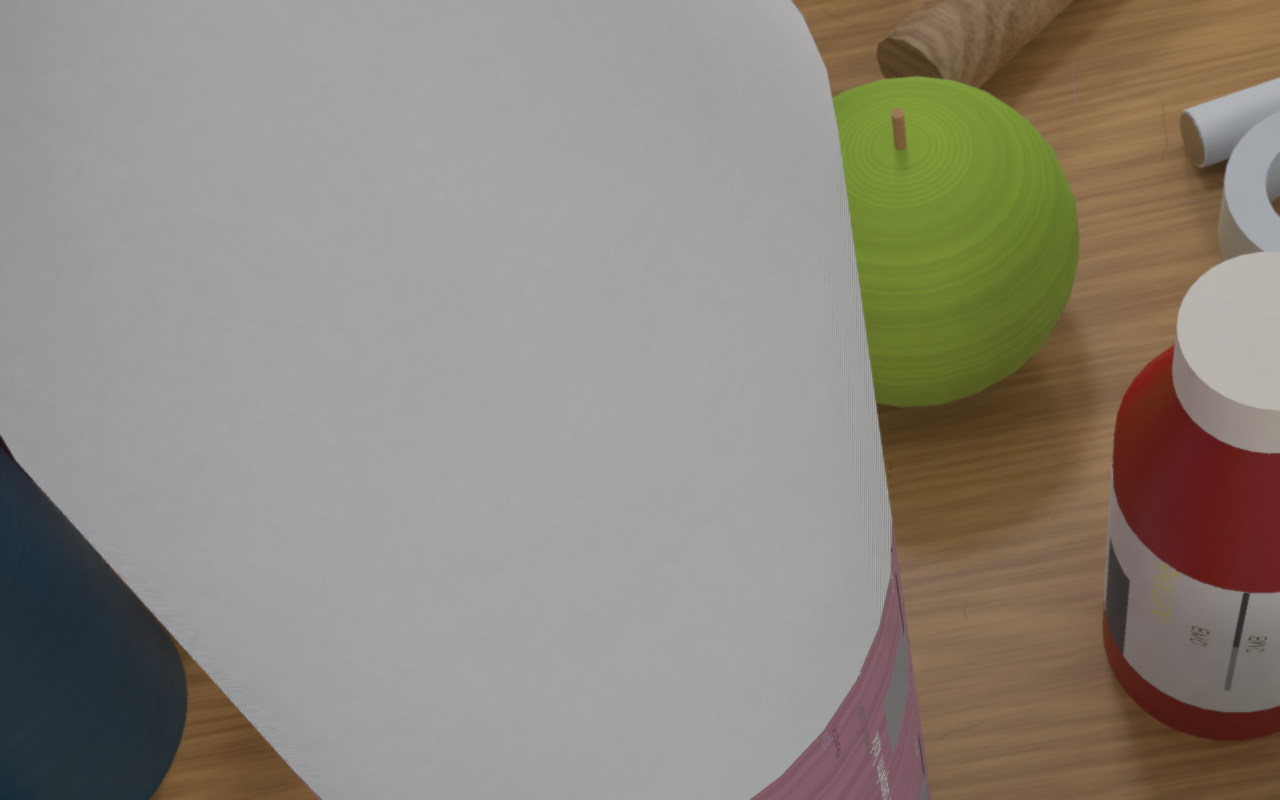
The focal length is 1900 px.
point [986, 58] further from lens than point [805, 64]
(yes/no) yes
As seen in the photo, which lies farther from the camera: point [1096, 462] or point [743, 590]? Between point [1096, 462] and point [743, 590], the one lying at greater depth is point [1096, 462].
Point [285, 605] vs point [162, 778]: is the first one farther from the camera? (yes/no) no
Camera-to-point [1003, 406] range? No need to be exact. The range from the camera to point [1003, 406] is 43 centimetres.
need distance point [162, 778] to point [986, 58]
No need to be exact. The segment joining point [162, 778] and point [986, 58] has a length of 26 centimetres.
